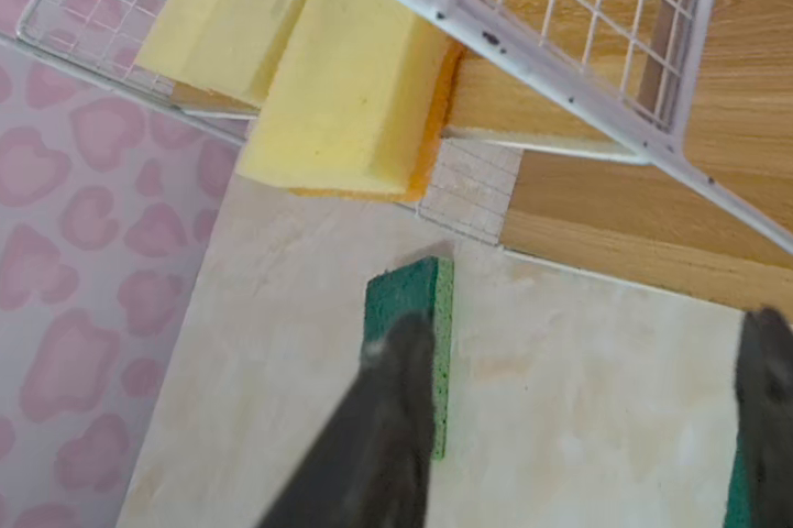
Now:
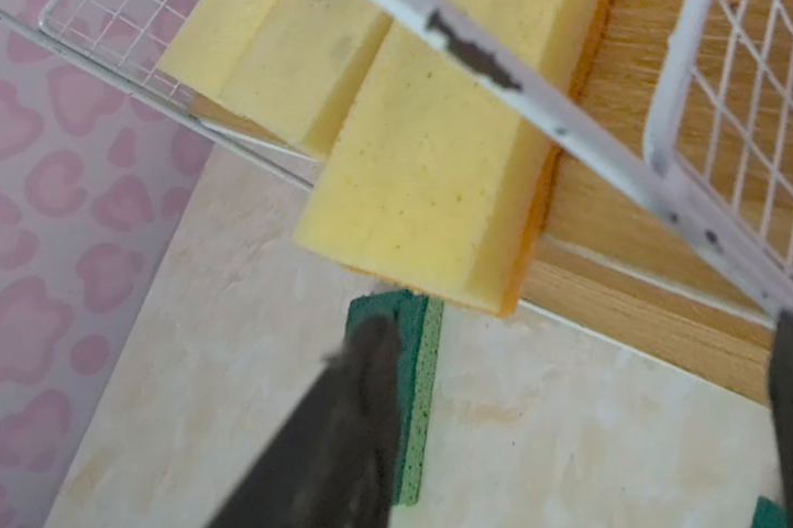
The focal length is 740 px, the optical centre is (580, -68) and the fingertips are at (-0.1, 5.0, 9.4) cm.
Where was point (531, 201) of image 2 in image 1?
[432, 96]
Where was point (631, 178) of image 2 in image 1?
out of view
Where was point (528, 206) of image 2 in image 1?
[429, 100]
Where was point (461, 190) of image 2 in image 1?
[366, 93]
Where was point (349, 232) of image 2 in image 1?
[279, 153]
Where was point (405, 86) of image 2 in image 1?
[326, 21]
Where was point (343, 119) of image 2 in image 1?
[277, 63]
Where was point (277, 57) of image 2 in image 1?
[228, 28]
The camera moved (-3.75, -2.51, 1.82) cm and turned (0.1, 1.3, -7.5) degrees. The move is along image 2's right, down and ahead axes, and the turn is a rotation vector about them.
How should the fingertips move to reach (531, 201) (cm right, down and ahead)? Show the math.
Match in image 1: (432, 96)
Lens distortion: small
Without the rotation = (432, 96) rotated by (-0.1, -1.3, 7.5) degrees = (394, 76)
Parallax in x = 394 − 531 = -137 px
Pixels from centre = 394 − 580 = -186 px
Depth = (focal length × move right − pixels from centre × move ahead) / parallax = (740 × (-3.75) − (-186) × 1.82) / (-137) = (-2775 − (-338.52)) / (-137) = -2436.48 / (-137) = 17.8 cm
Right of the camera ≈ -1.2 cm
Down from the camera ≈ 6.1 cm
Offset = (right, down, depth) − fingertips = (-1.2, 6.1, 17.8) − (-0.1, 5.0, 9.4) = (-1.1, 1.1, 8.4) cm
If I closed now, would that point be between the fingertips? no
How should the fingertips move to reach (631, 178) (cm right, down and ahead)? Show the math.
Match in image 1: out of view, so can't triangulate
Depth by eye ≈ 9.2 cm
Right of the camera ≈ 0.6 cm
Down from the camera ≈ 2.9 cm
Offset = (right, down, depth) − fingertips = (0.6, 2.9, 9.2) − (-0.1, 5.0, 9.4) = (0.7, -2.1, -0.2) cm
If I closed now, would that point be between the fingertips? no
